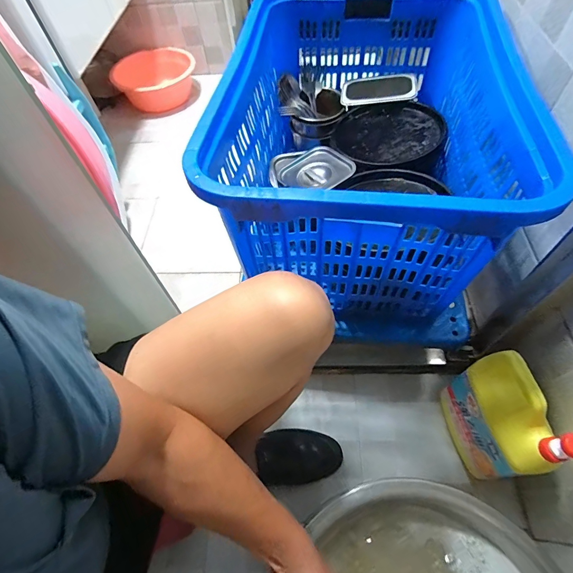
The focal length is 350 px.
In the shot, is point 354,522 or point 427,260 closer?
point 427,260

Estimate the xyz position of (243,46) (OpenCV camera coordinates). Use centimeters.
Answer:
(-7.4, -41.2, 59.4)

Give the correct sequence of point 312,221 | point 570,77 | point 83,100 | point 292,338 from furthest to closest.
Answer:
point 83,100 → point 570,77 → point 312,221 → point 292,338

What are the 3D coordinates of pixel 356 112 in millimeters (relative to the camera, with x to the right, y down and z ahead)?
(163, -405, 804)

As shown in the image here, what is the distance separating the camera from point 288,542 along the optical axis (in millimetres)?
395

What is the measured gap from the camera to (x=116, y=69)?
1.321 metres

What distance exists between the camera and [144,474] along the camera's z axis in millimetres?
335

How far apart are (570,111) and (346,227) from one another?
412 millimetres

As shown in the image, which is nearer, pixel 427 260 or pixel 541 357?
pixel 427 260

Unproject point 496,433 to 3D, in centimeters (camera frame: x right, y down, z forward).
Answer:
(33.3, 23.4, 54.8)

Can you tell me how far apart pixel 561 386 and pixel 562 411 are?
39 millimetres

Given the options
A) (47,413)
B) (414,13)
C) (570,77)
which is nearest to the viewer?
(47,413)

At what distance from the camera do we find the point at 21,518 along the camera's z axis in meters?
0.200

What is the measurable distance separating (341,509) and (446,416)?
11.63 inches

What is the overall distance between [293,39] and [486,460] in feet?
3.091

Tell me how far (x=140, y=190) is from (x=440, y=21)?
0.959 m

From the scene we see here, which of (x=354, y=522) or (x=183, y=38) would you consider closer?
(x=354, y=522)

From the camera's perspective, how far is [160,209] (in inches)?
43.76

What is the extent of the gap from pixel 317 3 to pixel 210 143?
521mm

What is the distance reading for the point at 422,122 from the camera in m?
0.742

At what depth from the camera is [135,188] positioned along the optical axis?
116.1cm

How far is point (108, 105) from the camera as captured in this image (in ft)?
4.659

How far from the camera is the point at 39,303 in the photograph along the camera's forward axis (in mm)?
263
